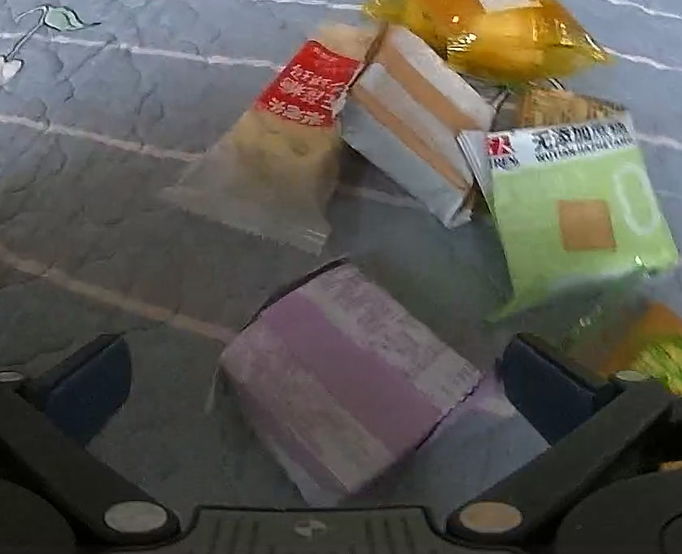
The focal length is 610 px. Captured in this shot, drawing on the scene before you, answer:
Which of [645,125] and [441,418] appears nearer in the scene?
[441,418]

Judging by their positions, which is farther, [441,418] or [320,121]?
[320,121]

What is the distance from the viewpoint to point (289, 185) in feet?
0.62

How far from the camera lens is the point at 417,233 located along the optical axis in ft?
0.58

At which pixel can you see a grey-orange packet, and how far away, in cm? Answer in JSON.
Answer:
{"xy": [417, 112], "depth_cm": 19.4}

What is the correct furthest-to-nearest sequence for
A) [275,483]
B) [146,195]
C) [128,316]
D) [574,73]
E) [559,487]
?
1. [574,73]
2. [146,195]
3. [128,316]
4. [275,483]
5. [559,487]

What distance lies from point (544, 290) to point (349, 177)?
7.1cm

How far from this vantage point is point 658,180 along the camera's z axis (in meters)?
0.19

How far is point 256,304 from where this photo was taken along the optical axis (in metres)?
0.16

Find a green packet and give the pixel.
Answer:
(575, 214)

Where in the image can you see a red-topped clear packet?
(282, 145)

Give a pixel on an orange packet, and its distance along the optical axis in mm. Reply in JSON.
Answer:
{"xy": [669, 356], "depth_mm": 145}

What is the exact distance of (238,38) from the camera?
0.25 m

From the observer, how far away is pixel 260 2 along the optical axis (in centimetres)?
27.1

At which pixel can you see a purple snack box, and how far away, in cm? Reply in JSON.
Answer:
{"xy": [351, 389], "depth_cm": 14.1}

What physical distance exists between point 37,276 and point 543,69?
19.4cm

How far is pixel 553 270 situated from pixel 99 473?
129 mm

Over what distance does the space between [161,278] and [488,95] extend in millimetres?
136

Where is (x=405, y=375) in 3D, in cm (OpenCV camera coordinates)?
(1.5, 2.4, 14.5)

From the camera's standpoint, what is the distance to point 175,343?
15.3 cm

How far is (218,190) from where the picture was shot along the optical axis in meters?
0.19

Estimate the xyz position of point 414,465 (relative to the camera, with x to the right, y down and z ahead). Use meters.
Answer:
(0.017, 0.043, 0.133)

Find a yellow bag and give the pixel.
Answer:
(482, 19)
